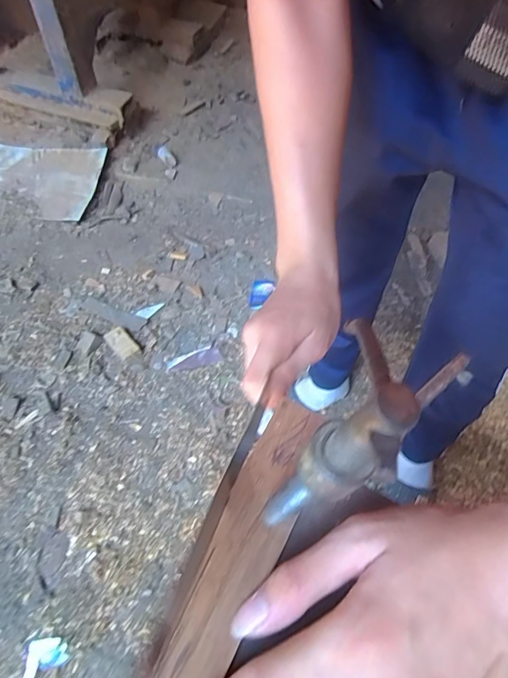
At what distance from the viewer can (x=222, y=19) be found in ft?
7.13

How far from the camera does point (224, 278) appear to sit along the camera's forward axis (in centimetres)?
132.8

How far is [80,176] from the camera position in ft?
5.32

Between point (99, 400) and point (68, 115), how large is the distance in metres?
1.30

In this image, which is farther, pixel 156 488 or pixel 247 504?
pixel 156 488

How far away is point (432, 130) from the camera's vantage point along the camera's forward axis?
444 millimetres

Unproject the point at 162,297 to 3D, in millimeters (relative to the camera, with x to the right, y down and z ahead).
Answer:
(-278, -127, 1292)

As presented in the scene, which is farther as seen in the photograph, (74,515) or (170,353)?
(170,353)

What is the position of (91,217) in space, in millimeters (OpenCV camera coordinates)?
(-585, -440, 1532)

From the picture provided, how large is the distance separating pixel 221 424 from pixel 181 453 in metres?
0.12

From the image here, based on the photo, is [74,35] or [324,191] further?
[74,35]

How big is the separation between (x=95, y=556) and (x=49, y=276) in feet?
2.92

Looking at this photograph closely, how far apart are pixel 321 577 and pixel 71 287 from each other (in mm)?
1362

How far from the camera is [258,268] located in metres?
1.34

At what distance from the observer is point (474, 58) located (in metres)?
0.37

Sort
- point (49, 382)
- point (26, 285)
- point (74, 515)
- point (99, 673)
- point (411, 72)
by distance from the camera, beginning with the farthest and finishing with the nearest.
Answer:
point (26, 285)
point (49, 382)
point (74, 515)
point (99, 673)
point (411, 72)

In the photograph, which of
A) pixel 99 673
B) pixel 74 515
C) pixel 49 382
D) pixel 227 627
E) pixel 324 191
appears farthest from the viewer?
pixel 49 382

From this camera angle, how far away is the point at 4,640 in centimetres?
86.8

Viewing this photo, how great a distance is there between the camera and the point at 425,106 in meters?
0.43

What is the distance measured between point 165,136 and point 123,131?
0.551 ft

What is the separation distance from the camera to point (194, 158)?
5.438ft

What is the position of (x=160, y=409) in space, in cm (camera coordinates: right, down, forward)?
(-24.3, 18.3, 110.3)

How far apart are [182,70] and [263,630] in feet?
7.70
